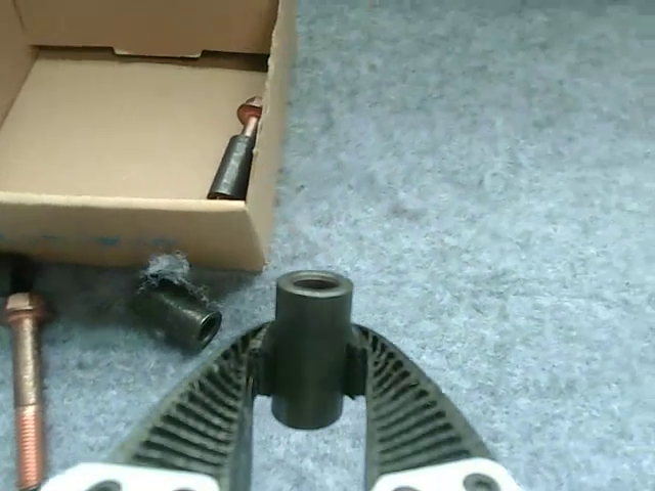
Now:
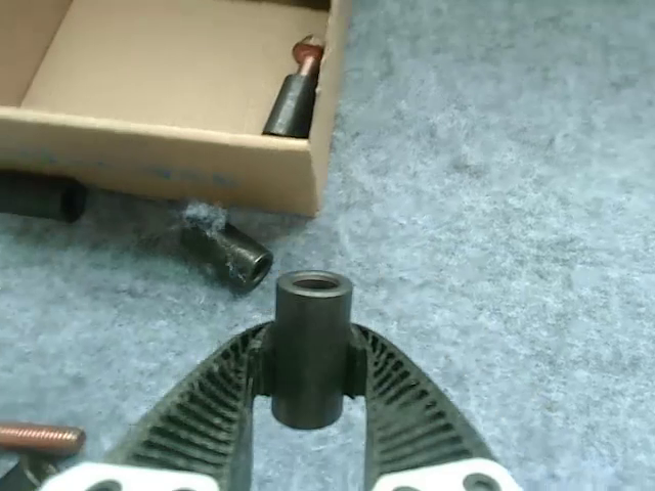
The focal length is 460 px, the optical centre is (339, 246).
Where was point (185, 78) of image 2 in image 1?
[133, 145]
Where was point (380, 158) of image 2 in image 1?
[323, 208]
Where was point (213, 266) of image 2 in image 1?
[162, 329]
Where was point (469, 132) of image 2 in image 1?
[406, 177]
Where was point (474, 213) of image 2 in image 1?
[413, 254]
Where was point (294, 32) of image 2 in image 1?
[239, 94]
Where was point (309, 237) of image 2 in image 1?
[257, 292]
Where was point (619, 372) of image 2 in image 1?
[557, 396]
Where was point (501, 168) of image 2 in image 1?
[437, 209]
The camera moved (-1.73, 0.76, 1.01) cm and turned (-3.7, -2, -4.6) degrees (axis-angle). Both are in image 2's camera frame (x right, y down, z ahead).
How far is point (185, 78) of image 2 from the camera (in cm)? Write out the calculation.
Same point in image 1: (133, 145)
Lens distortion: small
With the camera's turn undone = (133, 145) rotated by (3.7, 2, 4.6) degrees = (158, 99)
Disparity in x = 158 - 185 = -27 px
Pixels from centre = 158 - 339 = -181 px
Depth = (focal length * move right - pixels from centre * move ahead) / disparity = (460 * (-1.73) - (-181) * 1.01) / (-27) = (-795.8 - (-182.81)) / (-27) = -612.99 / (-27) = 22.7 cm
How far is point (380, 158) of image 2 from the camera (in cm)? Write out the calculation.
Same point in image 1: (323, 208)
Lens distortion: small
With the camera's turn undone = (323, 208) rotated by (3.7, 2, 4.6) degrees = (343, 177)
Disparity in x = 343 - 380 = -37 px
Pixels from centre = 343 - 339 = 4 px
Depth = (focal length * move right - pixels from centre * move ahead) / disparity = (460 * (-1.73) - 4 * 1.01) / (-37) = (-795.8 - 4.04) / (-37) = -799.84 / (-37) = 21.6 cm
